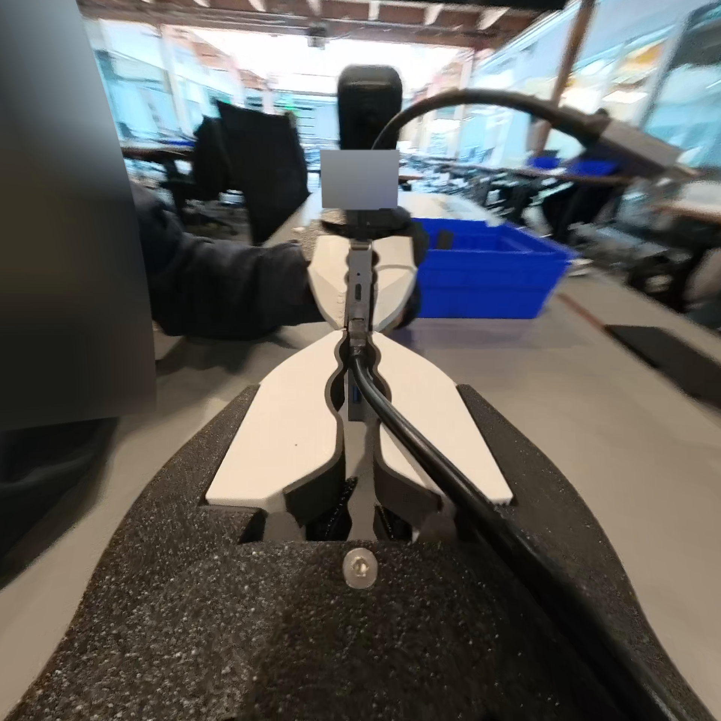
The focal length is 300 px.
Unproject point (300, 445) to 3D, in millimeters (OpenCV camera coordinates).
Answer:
(-15, 21, 74)

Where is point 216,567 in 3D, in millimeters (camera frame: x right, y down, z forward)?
(-23, 33, 49)

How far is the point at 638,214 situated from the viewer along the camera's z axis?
13.022ft

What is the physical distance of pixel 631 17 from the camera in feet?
13.897

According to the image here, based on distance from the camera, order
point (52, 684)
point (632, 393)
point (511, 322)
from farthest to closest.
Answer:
point (511, 322) → point (632, 393) → point (52, 684)

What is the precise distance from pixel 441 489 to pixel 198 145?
3.488 metres

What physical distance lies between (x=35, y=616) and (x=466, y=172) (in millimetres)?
6028

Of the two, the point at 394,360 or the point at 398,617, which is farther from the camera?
the point at 394,360

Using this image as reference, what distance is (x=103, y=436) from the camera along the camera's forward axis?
0.789 ft

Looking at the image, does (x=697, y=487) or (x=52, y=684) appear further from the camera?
(x=697, y=487)

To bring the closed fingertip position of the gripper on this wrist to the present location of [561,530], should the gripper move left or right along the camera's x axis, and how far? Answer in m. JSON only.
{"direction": "right", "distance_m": 0.038}

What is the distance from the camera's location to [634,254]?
3.504m

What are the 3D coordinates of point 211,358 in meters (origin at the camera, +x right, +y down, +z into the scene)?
(-0.167, -0.003, 0.339)

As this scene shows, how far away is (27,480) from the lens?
0.176m

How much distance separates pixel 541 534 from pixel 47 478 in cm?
26.7

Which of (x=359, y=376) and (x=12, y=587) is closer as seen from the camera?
(x=359, y=376)

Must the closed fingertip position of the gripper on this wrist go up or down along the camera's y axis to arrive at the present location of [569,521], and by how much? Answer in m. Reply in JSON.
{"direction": "down", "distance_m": 0.042}

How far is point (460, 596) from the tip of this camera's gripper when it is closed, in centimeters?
10.9

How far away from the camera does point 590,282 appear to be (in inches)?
24.57

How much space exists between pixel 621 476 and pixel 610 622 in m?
0.268

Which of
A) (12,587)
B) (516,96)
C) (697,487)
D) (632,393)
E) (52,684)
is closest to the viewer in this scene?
(52,684)

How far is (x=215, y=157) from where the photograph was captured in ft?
8.814

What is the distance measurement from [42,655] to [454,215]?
1.338 metres

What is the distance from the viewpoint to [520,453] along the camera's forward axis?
73mm

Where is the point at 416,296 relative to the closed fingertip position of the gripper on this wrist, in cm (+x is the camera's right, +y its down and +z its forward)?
(4.4, -3.9, 9.2)

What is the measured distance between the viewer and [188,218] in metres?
3.431
